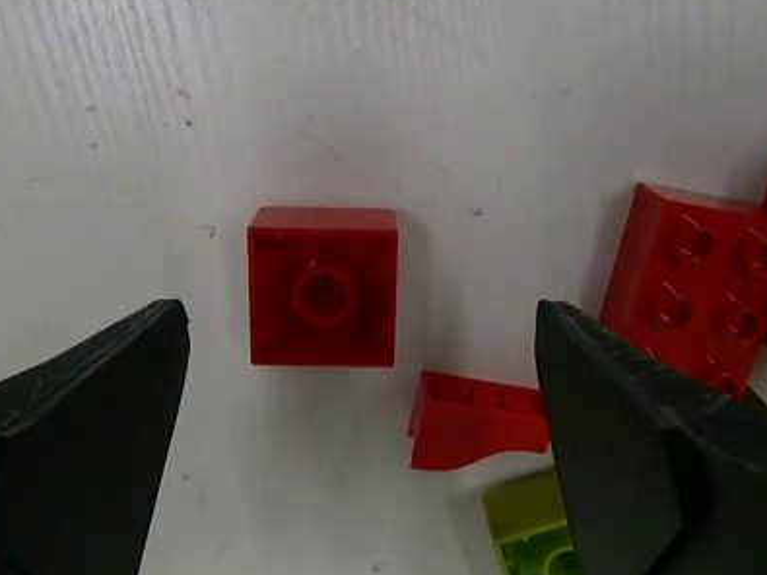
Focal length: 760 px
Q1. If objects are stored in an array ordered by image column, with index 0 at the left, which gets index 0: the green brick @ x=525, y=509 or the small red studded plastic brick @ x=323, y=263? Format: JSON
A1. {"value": "the small red studded plastic brick"}

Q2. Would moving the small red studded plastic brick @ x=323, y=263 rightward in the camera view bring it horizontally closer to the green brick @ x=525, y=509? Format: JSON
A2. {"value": "yes"}

